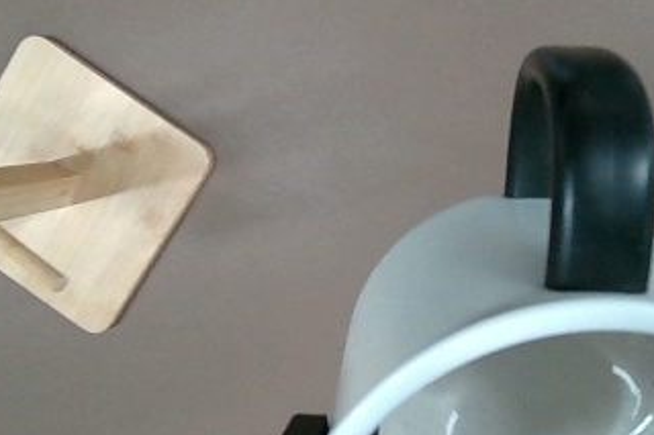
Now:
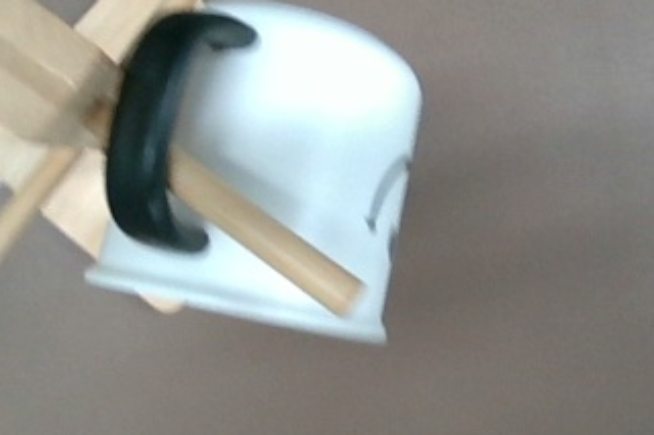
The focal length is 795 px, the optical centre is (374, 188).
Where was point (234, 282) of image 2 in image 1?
moved
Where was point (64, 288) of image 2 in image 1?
[21, 323]
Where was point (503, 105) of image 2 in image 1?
[376, 111]
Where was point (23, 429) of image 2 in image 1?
out of view
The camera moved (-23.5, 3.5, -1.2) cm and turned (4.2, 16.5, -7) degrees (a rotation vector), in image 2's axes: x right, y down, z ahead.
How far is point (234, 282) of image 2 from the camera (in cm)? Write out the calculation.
Match in image 1: it moved, so can't triangulate
Depth ≈ 21.3 cm
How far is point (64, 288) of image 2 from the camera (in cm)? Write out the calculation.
Match in image 1: (21, 323)
Lens distortion: small
With the camera's turn undone = (21, 323) rotated by (-4.2, -16.5, 7) degrees = (-335, 348)
Parallax in x = -335 − 64 = -399 px
Pixels from centre = -335 − 374 = -709 px
Depth = (focal length × move right − pixels from centre × move ahead) / parallax = (795 × (-23.5) − (-709) × (-1.2)) / (-399) = (-18682.5 − 850.8) / (-399) = -19533.3 / (-399) = 49.0 cm
